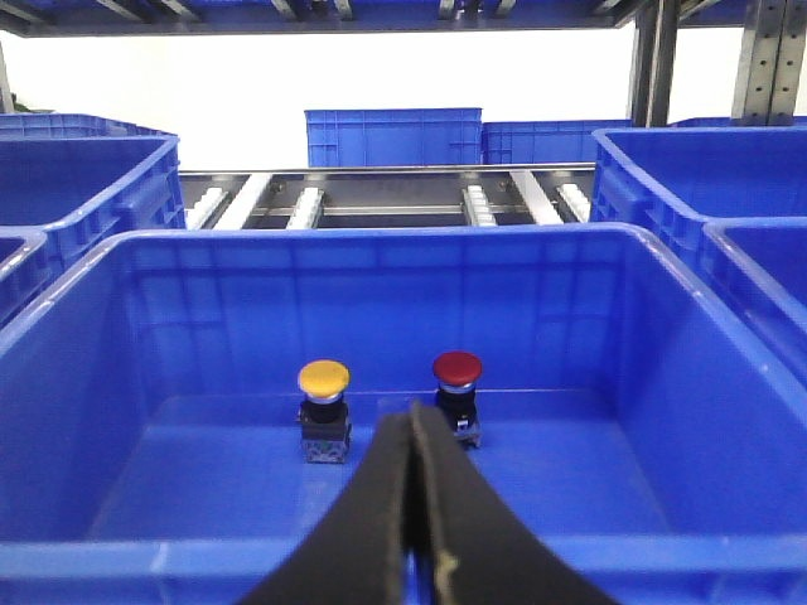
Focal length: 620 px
Q1. Starting above the red button at x=458, y=368, does the gripper need to move right in the image to reach the yellow cap at x=323, y=378?
A. no
B. yes
A1. A

Q2. If the photo is flipped horizontally, on which side of the yellow cap at x=323, y=378 would the red button at x=458, y=368 appear: right or left?
A. right
B. left
A2. B

